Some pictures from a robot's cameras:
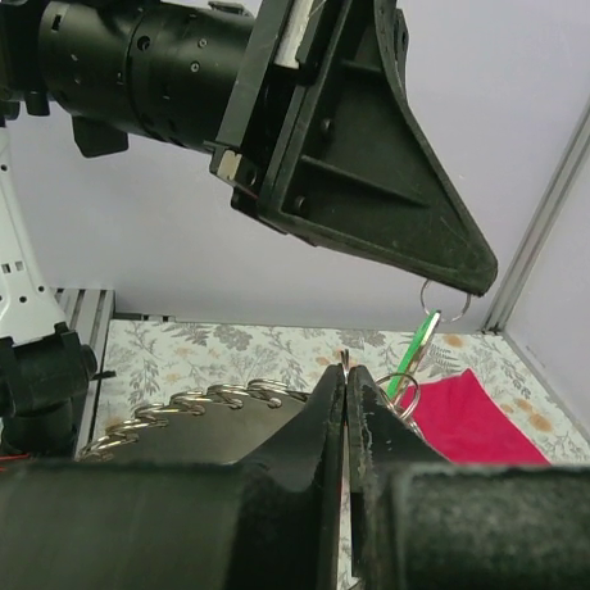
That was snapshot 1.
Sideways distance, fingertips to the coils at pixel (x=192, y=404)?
1.9 inches left

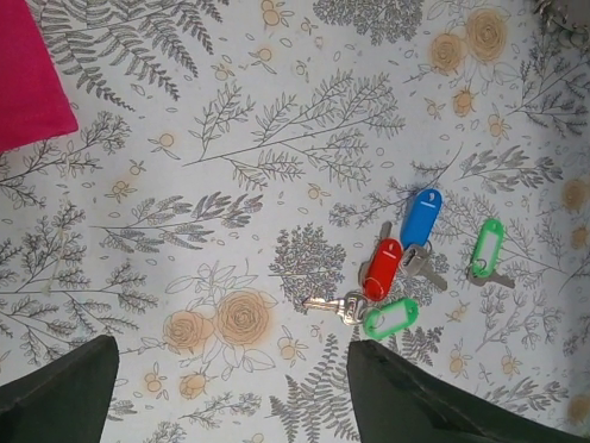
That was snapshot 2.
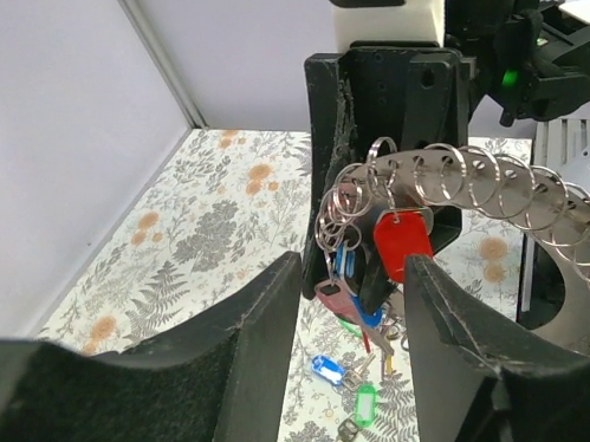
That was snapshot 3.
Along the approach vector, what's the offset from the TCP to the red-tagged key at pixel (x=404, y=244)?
1.0 inches

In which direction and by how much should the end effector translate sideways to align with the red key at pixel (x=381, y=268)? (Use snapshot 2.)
4.3 inches right

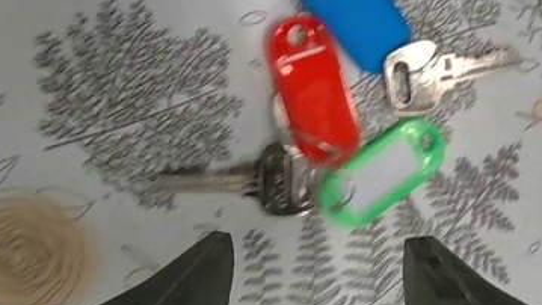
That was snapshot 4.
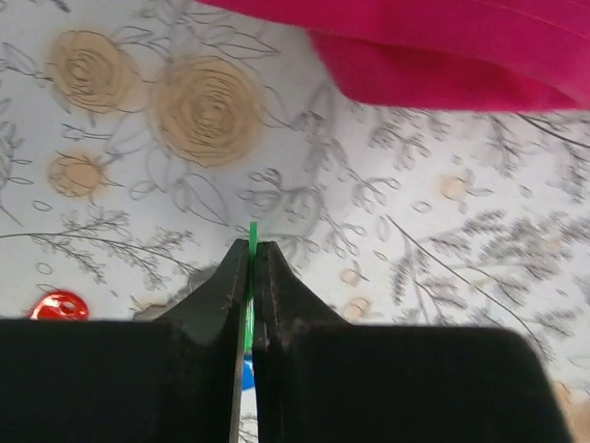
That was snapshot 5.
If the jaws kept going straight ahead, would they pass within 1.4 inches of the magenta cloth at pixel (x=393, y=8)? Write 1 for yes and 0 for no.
0

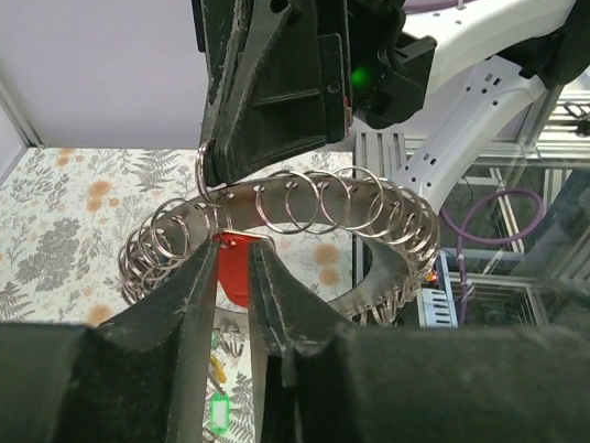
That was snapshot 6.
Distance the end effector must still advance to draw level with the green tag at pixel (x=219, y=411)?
2.0 inches

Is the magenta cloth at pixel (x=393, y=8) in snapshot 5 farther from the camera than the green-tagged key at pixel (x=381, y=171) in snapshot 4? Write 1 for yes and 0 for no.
0

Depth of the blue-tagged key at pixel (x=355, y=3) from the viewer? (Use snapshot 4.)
7.2 inches

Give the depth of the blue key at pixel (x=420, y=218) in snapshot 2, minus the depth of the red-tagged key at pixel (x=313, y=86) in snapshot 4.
6.4 inches

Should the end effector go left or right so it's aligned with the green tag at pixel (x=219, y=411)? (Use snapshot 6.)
left

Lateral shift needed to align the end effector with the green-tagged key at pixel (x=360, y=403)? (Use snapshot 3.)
0.1 inches right

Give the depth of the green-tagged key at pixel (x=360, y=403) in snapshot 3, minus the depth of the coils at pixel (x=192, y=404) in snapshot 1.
15.0 inches

